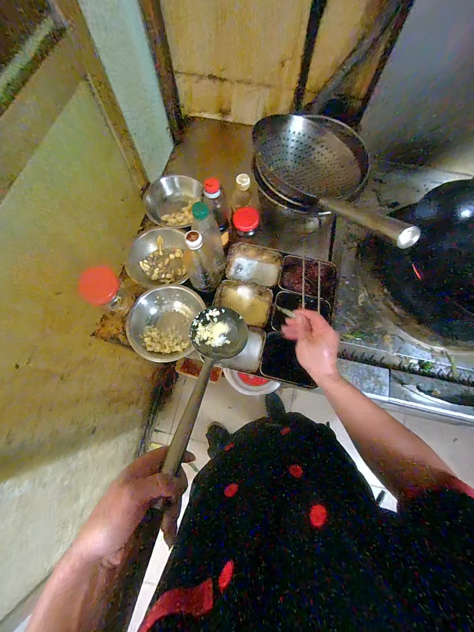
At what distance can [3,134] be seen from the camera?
338 millimetres

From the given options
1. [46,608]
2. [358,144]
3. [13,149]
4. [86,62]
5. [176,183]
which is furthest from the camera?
[176,183]

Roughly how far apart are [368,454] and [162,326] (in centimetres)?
50.9

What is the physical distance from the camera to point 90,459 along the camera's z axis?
0.748 m

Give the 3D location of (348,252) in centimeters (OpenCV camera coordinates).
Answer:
(33.2, -18.6, 71.3)

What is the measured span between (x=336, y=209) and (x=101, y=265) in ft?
2.164

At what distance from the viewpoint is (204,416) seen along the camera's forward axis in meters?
1.308

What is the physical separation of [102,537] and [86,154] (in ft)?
2.043

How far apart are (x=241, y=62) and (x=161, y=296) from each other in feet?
2.525

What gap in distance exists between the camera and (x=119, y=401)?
83.8 cm

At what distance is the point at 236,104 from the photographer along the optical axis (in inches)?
33.29

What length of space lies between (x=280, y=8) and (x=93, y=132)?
0.596 m

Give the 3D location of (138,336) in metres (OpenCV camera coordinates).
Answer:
(-0.243, 0.050, 0.590)

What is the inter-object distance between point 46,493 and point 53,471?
0.167 feet

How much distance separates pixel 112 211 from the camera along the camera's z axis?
1.970 ft

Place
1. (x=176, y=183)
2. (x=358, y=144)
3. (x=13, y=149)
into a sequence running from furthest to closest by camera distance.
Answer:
(x=176, y=183)
(x=358, y=144)
(x=13, y=149)

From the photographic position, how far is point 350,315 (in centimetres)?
71.0

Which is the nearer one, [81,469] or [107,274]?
[107,274]

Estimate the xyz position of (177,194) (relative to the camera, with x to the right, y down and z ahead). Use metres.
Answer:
(-0.177, -0.360, 0.719)

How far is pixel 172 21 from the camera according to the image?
2.219 feet

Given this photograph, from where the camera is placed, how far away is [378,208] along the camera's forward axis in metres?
0.819

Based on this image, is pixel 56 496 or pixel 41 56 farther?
pixel 56 496

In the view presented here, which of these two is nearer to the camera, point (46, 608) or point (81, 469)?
point (46, 608)
